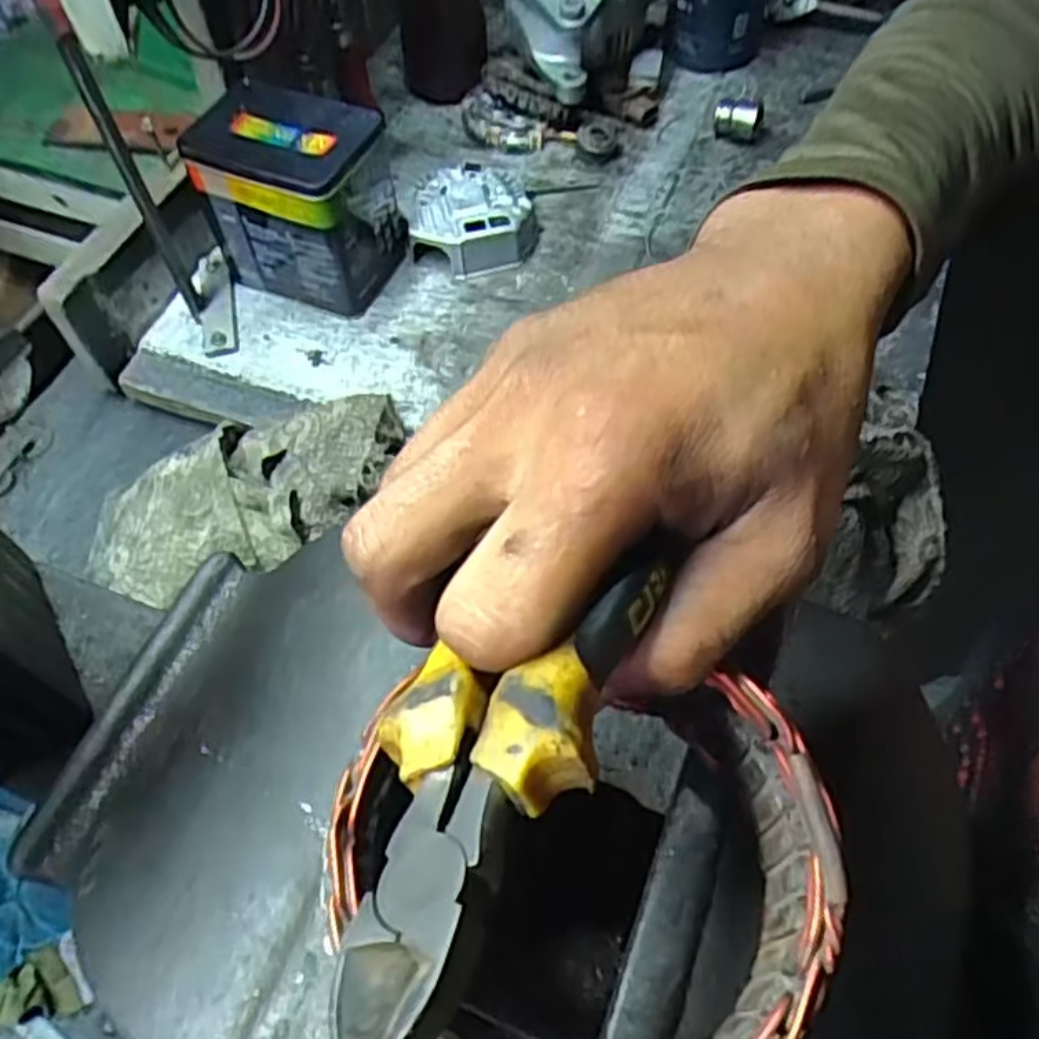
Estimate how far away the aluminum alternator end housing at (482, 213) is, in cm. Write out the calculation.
Endpoints: (409, 222), (538, 222)
Physical size ≈ 10.8 cm
Apparent size = 538 - 409 = 129 px
Focal length ≈ 850 px
Distance from the camera = focal length · physical size / apparent size = 850 · 10.8 / 129 = 71.2 cm
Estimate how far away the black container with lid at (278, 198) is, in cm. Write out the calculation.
Endpoints: (294, 89), (294, 300)
Physical size ≈ 16.3 cm
Apparent size = 300 - 89 = 211 px
Distance from the camera = focal length · physical size / apparent size = 850 · 16.3 / 211 = 65.7 cm
